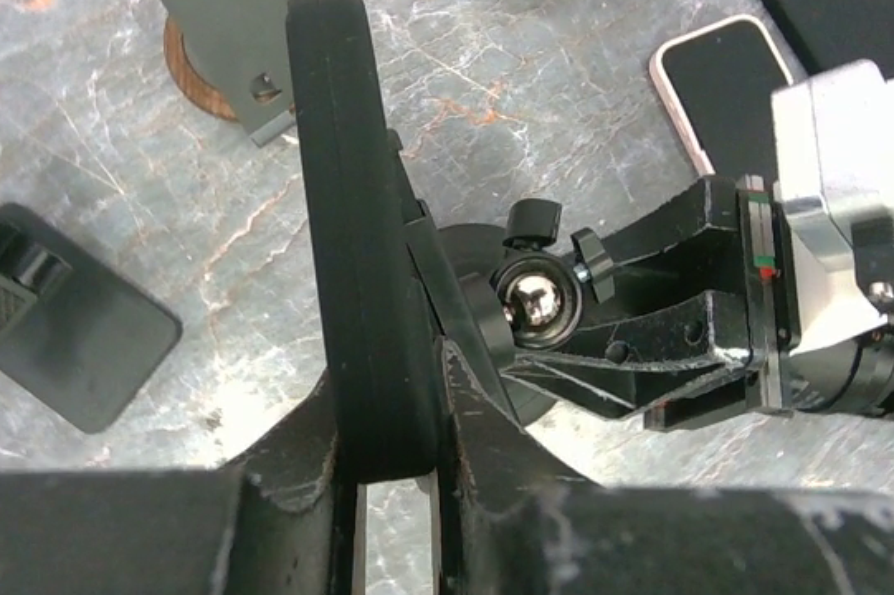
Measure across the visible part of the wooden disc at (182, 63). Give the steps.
Actual size ≈ 5.6 cm
Opposite edges: (164, 35), (217, 117)
Size in pixels = √((217 − 164)² + (117 − 35)²) = 98 px
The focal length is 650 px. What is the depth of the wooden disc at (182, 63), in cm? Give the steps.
Depth = focal length × actual size ÷ size in pixels = 650 × 5.6 ÷ 98 = 37.1 cm
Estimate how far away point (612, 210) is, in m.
0.368
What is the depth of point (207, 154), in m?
0.350
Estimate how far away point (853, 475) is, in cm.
35.9
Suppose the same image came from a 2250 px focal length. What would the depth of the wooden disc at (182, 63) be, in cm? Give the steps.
Depth = focal length × actual size ÷ size in pixels = 2250 × 5.6 ÷ 98 = 128.6 cm
